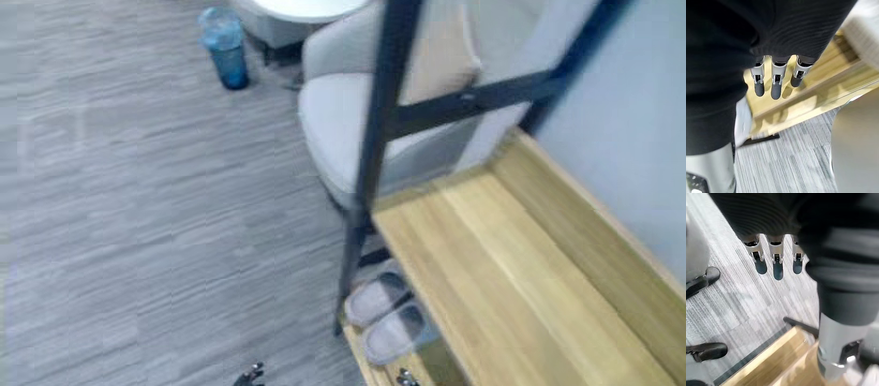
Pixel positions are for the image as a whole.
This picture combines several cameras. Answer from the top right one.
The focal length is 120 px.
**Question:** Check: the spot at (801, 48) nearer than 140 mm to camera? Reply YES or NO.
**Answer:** YES

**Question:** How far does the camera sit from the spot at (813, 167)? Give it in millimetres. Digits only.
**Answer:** 538

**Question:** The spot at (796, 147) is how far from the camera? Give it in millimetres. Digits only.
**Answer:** 575

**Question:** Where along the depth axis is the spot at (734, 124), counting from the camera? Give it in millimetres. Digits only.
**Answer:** 63

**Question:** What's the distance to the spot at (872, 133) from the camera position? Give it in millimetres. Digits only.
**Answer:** 136

